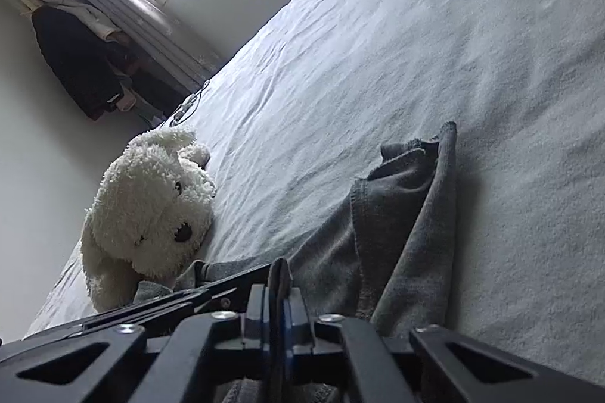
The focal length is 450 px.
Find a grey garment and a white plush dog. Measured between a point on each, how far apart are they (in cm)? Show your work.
Grey garment: pixel (377, 262), depth ~ 17.9 cm
White plush dog: pixel (148, 219), depth ~ 41.4 cm
Difference across the image ~ 16.2 cm
Depth difference = 41.4 - 17.9 = 23.5 cm
Total distance = sqrt(difference across the image**2 + depth difference**2) = sqrt(16.2**2 + 23.5**2) = 28.5 cm
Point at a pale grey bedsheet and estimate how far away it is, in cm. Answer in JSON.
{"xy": [565, 12], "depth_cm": 19.2}
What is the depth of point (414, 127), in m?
0.255
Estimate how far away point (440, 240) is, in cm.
16.5
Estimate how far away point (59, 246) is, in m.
1.946
